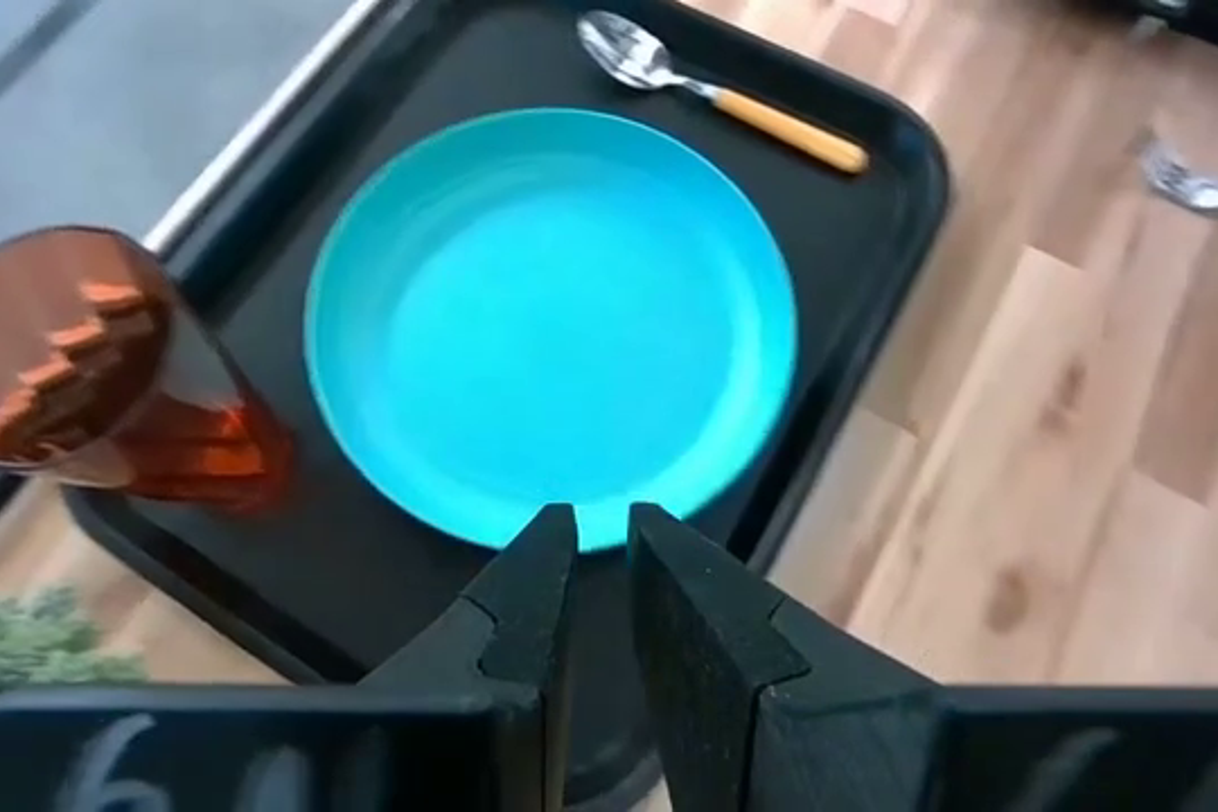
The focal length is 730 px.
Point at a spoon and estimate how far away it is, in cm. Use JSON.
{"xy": [623, 48], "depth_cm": 45.9}
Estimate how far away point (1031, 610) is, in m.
0.367
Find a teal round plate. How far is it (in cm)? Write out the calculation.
Pixel: (553, 316)
Edges: (305, 330), (795, 330)
Apparent size = 795 - 305 = 490 px
Actual size ~ 25.3 cm
Distance from the camera = focal length * actual size / apparent size = 730 * 25.3 / 490 = 37.7 cm
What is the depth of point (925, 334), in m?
0.415
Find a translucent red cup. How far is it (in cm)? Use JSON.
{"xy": [82, 386], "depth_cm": 30.1}
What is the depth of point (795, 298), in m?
0.421
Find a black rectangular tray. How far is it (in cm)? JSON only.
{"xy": [319, 583], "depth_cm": 37.0}
